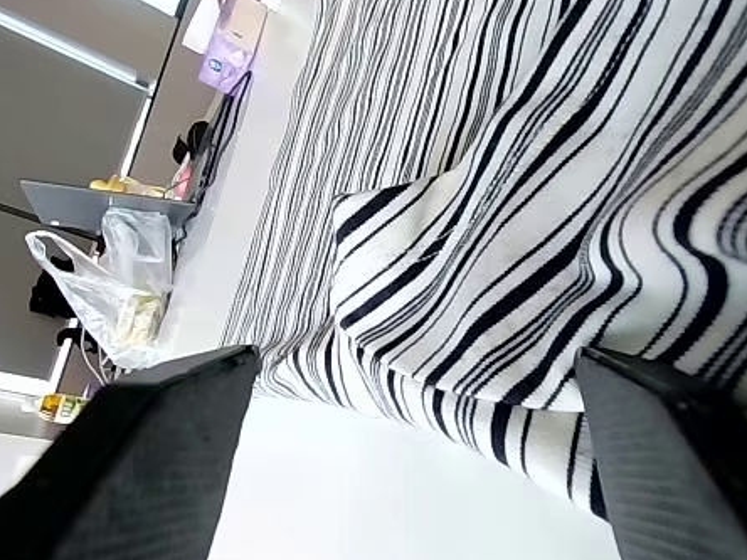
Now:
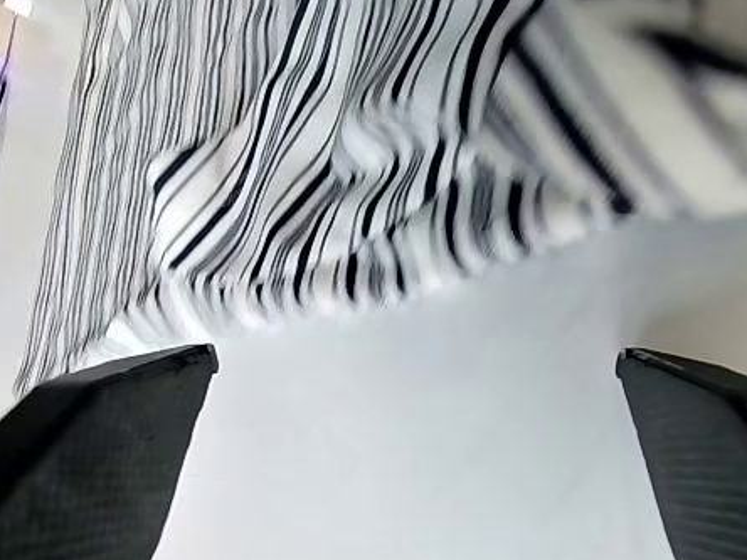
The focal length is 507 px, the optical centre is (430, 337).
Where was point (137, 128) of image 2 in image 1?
[346, 134]
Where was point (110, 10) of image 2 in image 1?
[342, 4]
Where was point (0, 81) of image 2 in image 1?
[248, 71]
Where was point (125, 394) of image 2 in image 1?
on the gripper
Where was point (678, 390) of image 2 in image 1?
on the gripper
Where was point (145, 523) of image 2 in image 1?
on the gripper
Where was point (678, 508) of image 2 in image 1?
on the gripper
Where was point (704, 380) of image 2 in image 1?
on the gripper
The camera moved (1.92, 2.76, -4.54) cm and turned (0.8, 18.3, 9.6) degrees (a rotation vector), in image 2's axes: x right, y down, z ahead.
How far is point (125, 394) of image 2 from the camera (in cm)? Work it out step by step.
Same point in image 1: it moves with the camera, so can't triangulate
Depth ≈ 7.1 cm
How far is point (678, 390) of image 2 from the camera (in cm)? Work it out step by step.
Same point in image 1: it moves with the camera, so can't triangulate
Depth ≈ 7.5 cm
